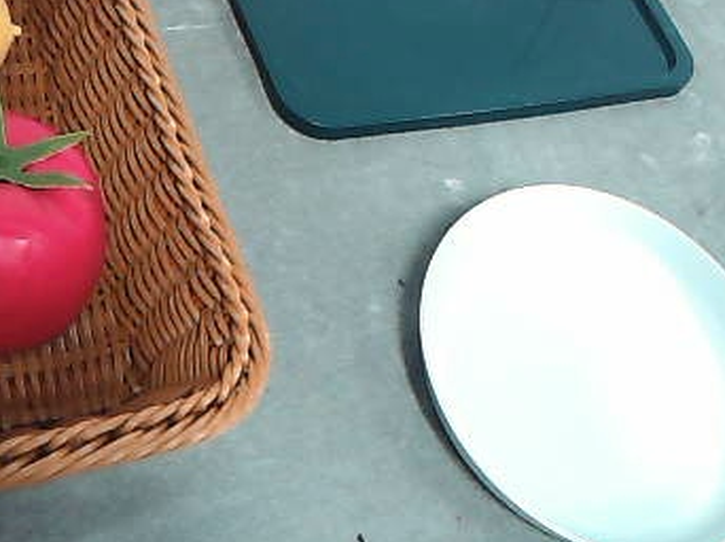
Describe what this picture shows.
A grey surface holds a brown woven basket with a red tomato-like item in it, next to a dark teal tray and a pale oval plate.
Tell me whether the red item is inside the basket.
Yes, the red item is inside the basket.
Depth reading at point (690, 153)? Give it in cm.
54.7
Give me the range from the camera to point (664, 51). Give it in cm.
58.1
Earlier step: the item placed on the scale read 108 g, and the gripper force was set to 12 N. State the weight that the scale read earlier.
108 g
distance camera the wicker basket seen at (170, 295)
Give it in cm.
34.9
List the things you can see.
A woven basket, a red tomato-like item with a green top, part of a yellow item, a dark teal tray and a white oval plate are in view.
